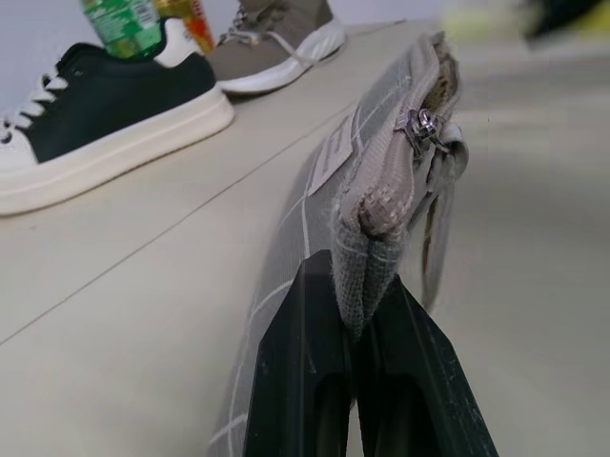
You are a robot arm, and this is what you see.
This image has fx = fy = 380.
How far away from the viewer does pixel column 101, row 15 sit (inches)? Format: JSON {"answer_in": 12.7}
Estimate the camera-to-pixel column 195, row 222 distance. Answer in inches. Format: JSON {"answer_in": 10.0}
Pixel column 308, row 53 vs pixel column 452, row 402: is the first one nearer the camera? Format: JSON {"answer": false}
